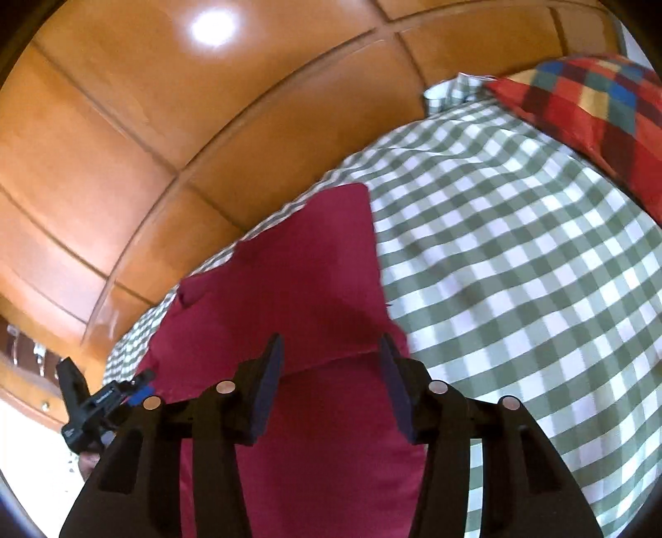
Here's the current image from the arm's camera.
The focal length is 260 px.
further back: the point at (464, 190) or the point at (510, 210) = point at (464, 190)
depth of the point at (507, 189) (mm) = 176
range to the point at (172, 282) (mm) = 543
nearer item, the point at (432, 168) vs the point at (386, 315) = point at (386, 315)
distance from camera to the point at (539, 254) (mm) = 141
the point at (386, 315) to the point at (464, 190) straight line (mm) = 136
distance between the point at (539, 254) and the point at (172, 282) (mm) = 677
